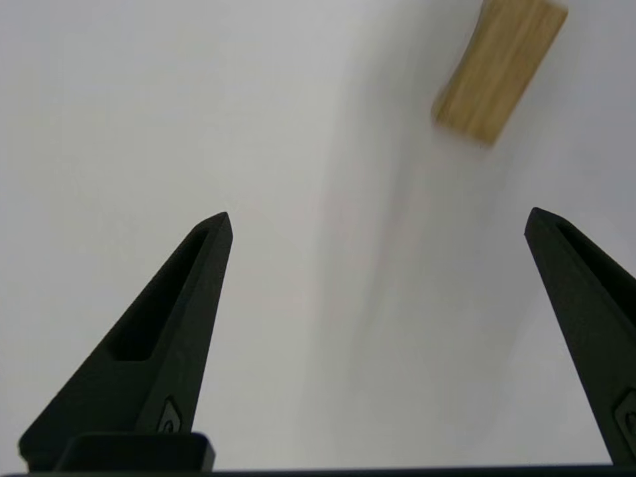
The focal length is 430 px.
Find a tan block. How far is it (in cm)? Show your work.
Location: (499, 69)
Edges: (466, 48), (531, 79)
Size in pixels = √((531 − 466)² + (79 − 48)²) = 72 px
True size ≈ 2.9 cm
Distance = focal length × true size ÷ size in pixels = 430 × 2.9 ÷ 72 = 17.3 cm
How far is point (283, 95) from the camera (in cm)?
22.0
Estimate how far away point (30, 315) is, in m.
0.32
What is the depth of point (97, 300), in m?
0.30
